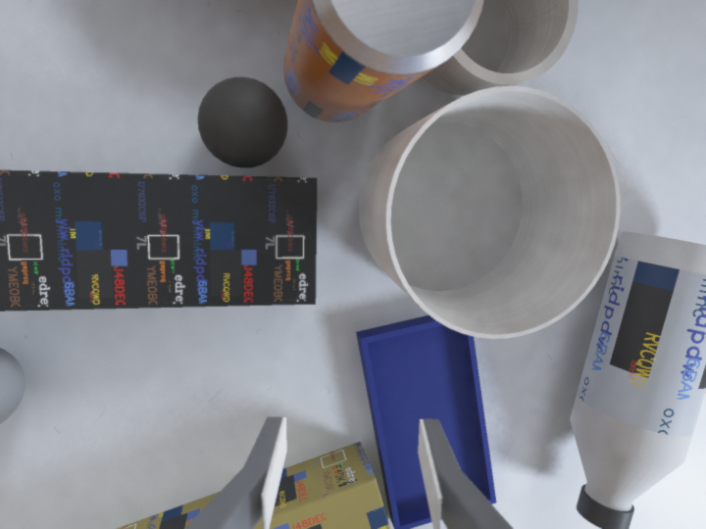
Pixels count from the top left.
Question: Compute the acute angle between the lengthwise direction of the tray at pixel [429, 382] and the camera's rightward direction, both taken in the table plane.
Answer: 80°.

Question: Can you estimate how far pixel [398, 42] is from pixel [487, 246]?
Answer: 17.9 centimeters.

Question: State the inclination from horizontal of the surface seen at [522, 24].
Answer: 84°.

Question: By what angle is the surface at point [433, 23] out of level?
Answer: 0°.

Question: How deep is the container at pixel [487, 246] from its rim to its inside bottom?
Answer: 7.6 centimeters.

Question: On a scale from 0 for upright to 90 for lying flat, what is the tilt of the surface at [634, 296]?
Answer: 20°.

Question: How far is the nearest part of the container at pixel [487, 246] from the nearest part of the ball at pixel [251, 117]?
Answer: 4.7 centimeters.

